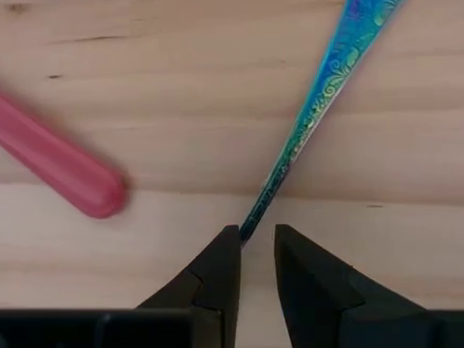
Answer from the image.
Which side of the blue patterned utensil handle located at (372, 2), right or left in the camera view, faces away from the red handle located at (84, 180)?

right

To check whether a tray fits between them, you run a ruler from the red handle located at (84, 180) toward the blue patterned utensil handle located at (372, 2). Which way in the picture does it point, left or right?

right

